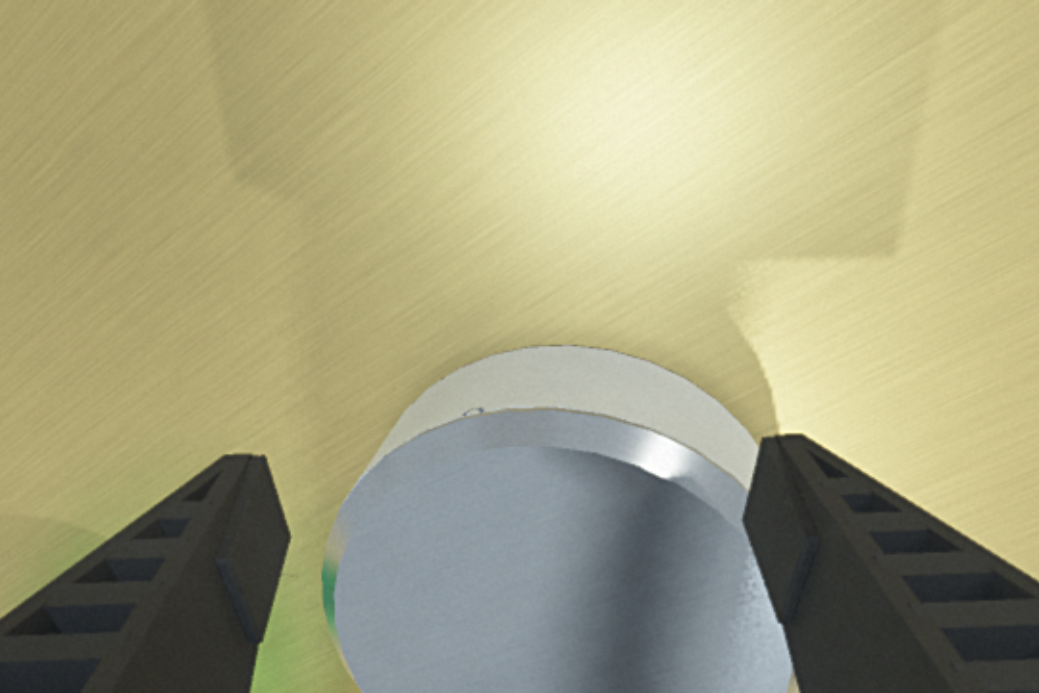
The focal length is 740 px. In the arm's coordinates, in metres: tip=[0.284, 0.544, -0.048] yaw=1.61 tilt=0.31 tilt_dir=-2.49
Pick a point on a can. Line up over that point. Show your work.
Can: pixel (555, 538)
Going straight down, the gripper lands at: (532, 429)
Gap right in the picture ≈ 0.003 m
Gap up in the picture ≈ -0.018 m
Picture right, in the arm's axes = (cos(yaw), sin(yaw)) = (cos(1.61), sin(1.61)) = (-0.039, 0.999)
Picture up, in the arm's axes = (-sin(yaw), cos(yaw)) = (-0.999, -0.039)
Move = gap right × picture right + gap up × picture up = 0.003 × (-0.039, 0.999) + (-0.018) × (-0.999, -0.039) = (0.018, 0.004) m
New position = tip + move = (0.284, 0.544) + (0.018, 0.004) = (0.302, 0.548) m
Distance to move = √(0.018² + 0.004²) = 0.018 m
Lined up to begin with (within 0.02 m)? 0.018 < 0.02, so yes
